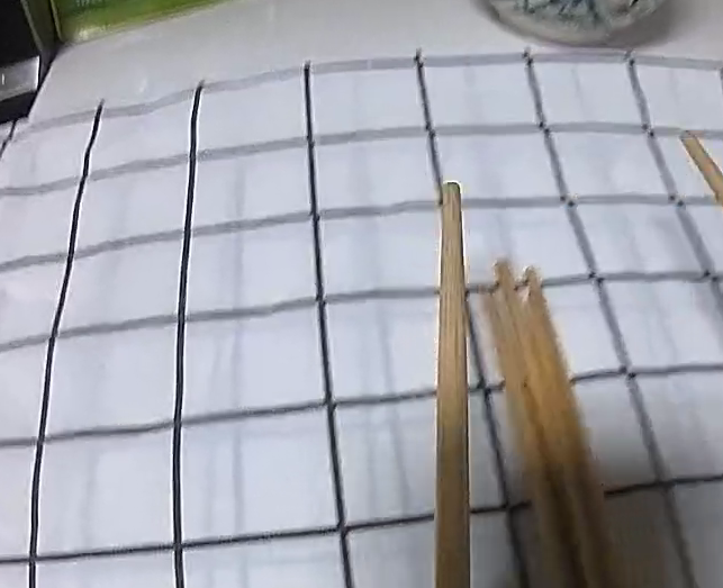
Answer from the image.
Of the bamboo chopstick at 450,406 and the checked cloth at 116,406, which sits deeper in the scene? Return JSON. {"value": "checked cloth"}
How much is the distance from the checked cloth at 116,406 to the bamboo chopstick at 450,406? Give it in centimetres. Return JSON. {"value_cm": 11.2}
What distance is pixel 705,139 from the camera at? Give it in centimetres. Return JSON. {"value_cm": 28.0}
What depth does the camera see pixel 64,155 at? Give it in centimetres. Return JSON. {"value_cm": 28.2}
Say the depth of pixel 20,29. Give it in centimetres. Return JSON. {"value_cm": 33.1}
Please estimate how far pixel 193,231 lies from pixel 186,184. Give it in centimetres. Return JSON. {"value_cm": 2.5}
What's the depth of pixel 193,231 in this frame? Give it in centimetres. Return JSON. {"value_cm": 25.4}
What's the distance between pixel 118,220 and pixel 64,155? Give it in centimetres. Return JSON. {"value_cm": 5.4}
